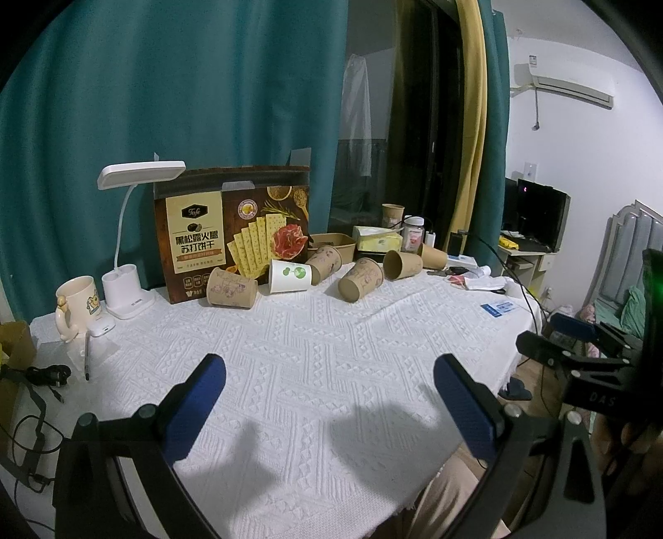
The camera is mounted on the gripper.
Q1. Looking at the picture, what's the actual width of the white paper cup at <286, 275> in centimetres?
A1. 5.9 centimeters

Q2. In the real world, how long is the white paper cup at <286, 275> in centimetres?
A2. 8.8 centimeters

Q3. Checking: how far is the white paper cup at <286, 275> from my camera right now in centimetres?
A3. 50.6 centimeters

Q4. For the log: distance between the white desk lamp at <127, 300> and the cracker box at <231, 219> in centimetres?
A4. 28.2 centimeters

